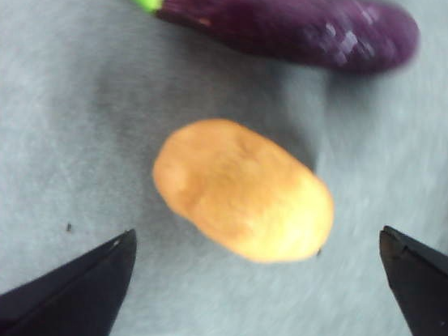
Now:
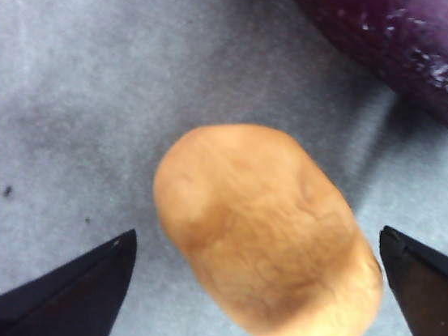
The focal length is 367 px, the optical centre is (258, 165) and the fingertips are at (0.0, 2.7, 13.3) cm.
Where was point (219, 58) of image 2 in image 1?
[171, 91]
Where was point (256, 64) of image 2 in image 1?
[198, 85]
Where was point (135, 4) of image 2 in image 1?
[106, 79]
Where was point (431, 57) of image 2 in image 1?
[299, 31]
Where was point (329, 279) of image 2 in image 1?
[282, 197]
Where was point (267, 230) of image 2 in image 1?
[228, 179]
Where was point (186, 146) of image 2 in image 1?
[164, 149]
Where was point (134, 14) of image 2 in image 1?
[108, 85]
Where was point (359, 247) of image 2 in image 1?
[297, 171]
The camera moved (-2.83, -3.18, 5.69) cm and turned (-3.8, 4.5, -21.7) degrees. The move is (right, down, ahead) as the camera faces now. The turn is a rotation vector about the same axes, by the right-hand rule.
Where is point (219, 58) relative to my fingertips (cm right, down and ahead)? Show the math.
Match in image 1: (171, 91)
Lens distortion: small
Without the rotation = (171, 91) rotated by (3.8, -4.5, 21.7) degrees = (178, 31)
Parallax in x = 178 - 219 = -41 px
Pixels from centre = 178 - 258 = -80 px
Depth = (focal length * move right - pixels from centre * move ahead) / parallax = (367 * (-2.83) - (-80) * 5.69) / (-41) = (-1038.61 - (-455.2)) / (-41) = -583.41 / (-41) = 14.2 cm
Right of the camera = (x - centre x) * depth / focal length = (219 - 258) * 14.2 / 367 = -1.5 cm
Down from the camera = (y - centre y) * depth / focal length = (58 - 165) * 14.2 / 367 = -4.1 cm
Offset = (right, down, depth) - fingertips = (-1.5, -4.1, 14.2) - (0.0, 2.7, 13.3) = (-1.5, -6.8, 0.9) cm
Would the fingertips close on that exact spot? no
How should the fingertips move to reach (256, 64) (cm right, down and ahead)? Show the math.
Match in image 1: (198, 85)
Lens distortion: small
Without the rotation = (198, 85) rotated by (3.8, -4.5, 21.7) degrees = (207, 36)
Parallax in x = 207 - 256 = -49 px
Pixels from centre = 207 - 258 = -51 px
Depth = (focal length * move right - pixels from centre * move ahead) / parallax = (367 * (-2.83) - (-51) * 5.69) / (-49) = (-1038.61 - (-290.19)) / (-49) = -748.42 / (-49) = 15.3 cm
Right of the camera = (x - centre x) * depth / focal length = (256 - 258) * 15.3 / 367 = -0.1 cm
Down from the camera = (y - centre y) * depth / focal length = (64 - 165) * 15.3 / 367 = -4.2 cm
Offset = (right, down, depth) - fingertips = (-0.1, -4.2, 15.3) - (0.0, 2.7, 13.3) = (-0.1, -6.9, 2.0) cm
Would the fingertips close on that exact spot? no
